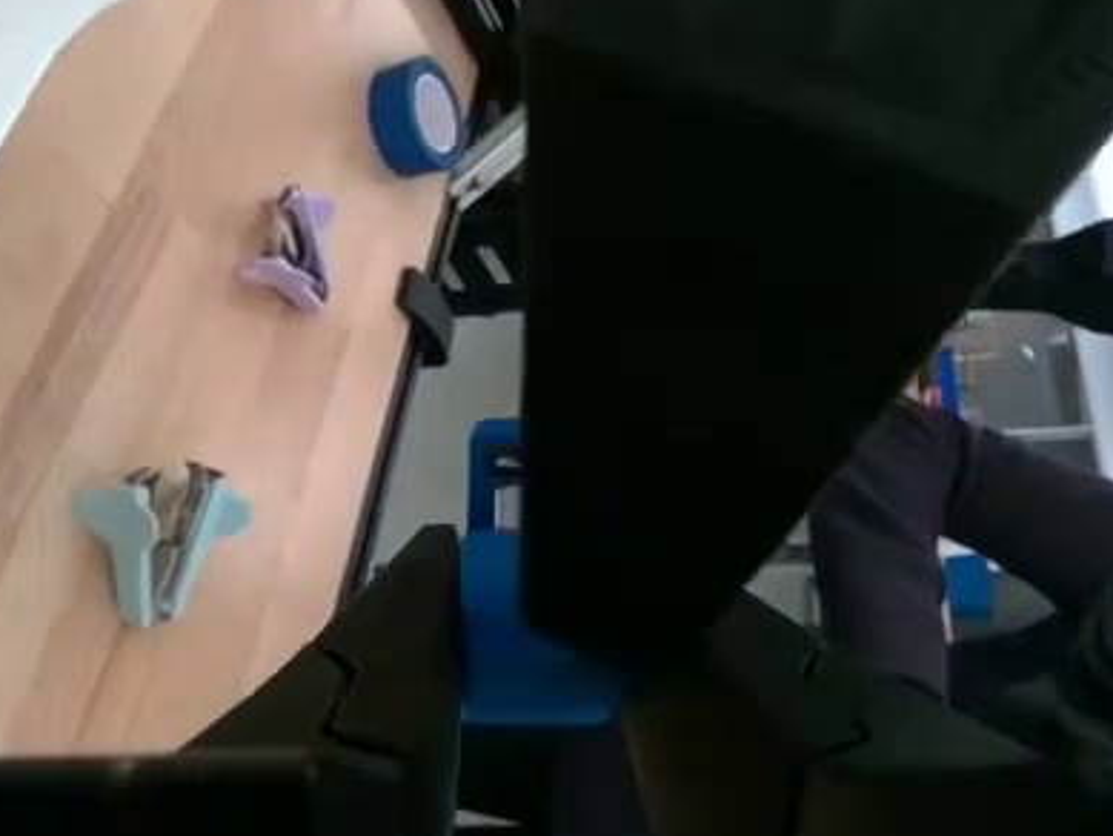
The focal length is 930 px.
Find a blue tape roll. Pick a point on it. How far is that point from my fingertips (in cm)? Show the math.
Where the fingertips would meet: pixel (531, 558), depth ≈ 11.0 cm
Blue tape roll: pixel (416, 113), depth ≈ 48.2 cm
Ahead = object depth - fingertip depth = 48.2 - 11.0 = 37.2 cm
Right of the fingertips ≈ -2.5 cm
Down from the fingertips ≈ -16.6 cm
Distance = √(ahead² + right² + down²) = √(37.2² + (-2.5)² + (-16.6)²) = 40.8 cm
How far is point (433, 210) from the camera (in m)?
0.539
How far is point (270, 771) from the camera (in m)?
0.036
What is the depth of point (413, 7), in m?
0.541
